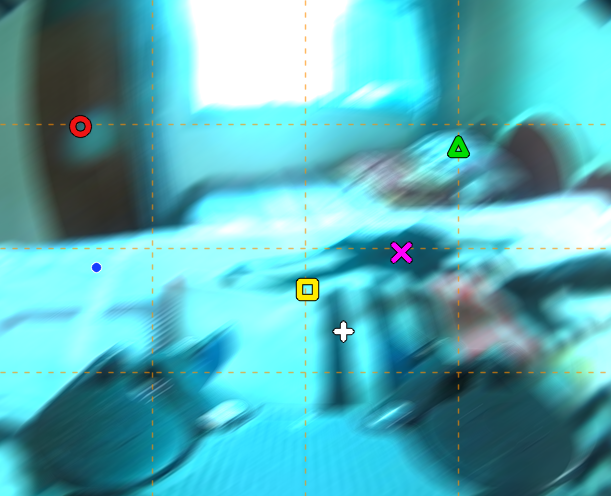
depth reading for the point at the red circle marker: 45.2 in
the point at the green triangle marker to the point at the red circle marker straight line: 90.1 in
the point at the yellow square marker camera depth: 9.4 in
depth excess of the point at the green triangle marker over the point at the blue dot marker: 45.9 in
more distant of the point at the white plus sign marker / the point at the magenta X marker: the point at the magenta X marker
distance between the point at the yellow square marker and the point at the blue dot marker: 9.5 in
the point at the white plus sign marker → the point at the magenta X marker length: 5.6 in
